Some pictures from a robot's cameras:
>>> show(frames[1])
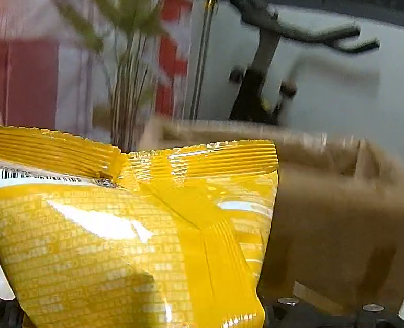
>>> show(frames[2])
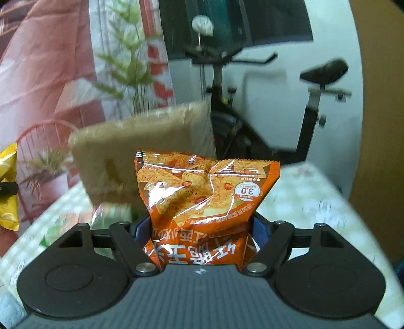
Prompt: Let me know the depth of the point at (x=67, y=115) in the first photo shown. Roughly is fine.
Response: 73 centimetres

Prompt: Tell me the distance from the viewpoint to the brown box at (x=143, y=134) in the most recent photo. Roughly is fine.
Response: 29 centimetres

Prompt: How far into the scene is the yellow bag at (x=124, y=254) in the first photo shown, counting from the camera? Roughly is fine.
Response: 10 centimetres

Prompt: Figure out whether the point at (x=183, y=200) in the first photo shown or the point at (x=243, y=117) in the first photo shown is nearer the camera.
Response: the point at (x=183, y=200) in the first photo shown

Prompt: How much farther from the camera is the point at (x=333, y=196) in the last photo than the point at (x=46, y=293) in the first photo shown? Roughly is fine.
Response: 27 centimetres

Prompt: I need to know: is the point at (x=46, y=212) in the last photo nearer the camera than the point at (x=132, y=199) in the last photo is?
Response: no

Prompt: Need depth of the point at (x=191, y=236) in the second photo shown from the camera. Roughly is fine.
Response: 10 centimetres

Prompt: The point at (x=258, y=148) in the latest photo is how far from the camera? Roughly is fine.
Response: 81 centimetres

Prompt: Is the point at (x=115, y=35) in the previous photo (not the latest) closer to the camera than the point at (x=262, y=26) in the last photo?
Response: yes

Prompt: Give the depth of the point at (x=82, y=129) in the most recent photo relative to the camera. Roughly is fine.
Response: 69 centimetres

